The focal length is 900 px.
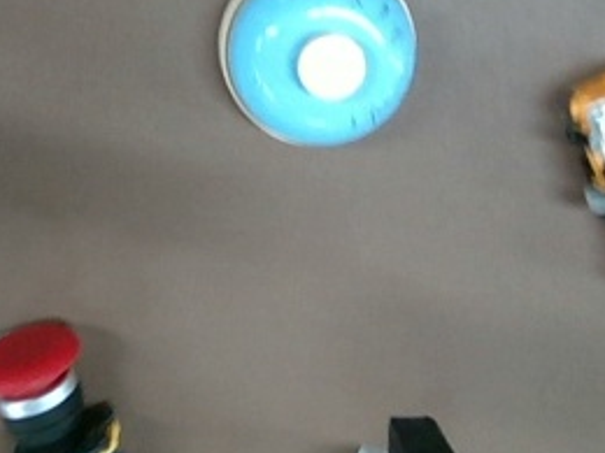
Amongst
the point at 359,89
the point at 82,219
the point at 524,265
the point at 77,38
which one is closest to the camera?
the point at 359,89

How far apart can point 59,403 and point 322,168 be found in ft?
0.395

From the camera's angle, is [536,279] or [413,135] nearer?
[413,135]

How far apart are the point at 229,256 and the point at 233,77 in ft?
0.235

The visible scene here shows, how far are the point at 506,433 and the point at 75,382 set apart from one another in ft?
0.530

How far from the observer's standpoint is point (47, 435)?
0.309 meters

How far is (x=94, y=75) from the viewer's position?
0.981 ft

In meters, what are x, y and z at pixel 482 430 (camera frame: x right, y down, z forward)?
(0.066, 0.075, 0.359)

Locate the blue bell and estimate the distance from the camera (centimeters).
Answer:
(322, 49), 26.5 centimeters

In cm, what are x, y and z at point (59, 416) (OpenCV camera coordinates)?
(-8.3, 6.5, 30.8)

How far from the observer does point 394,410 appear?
13.88 inches

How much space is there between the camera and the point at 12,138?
30.3 cm

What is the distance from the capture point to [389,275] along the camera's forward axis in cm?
33.5

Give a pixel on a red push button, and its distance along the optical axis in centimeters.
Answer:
[52,442], 31.3 centimeters

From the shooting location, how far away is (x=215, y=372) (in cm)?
34.0

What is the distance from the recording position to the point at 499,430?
1.180 ft

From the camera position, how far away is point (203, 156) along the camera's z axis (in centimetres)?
31.3

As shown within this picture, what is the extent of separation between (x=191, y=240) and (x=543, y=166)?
0.126m

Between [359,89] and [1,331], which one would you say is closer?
[359,89]
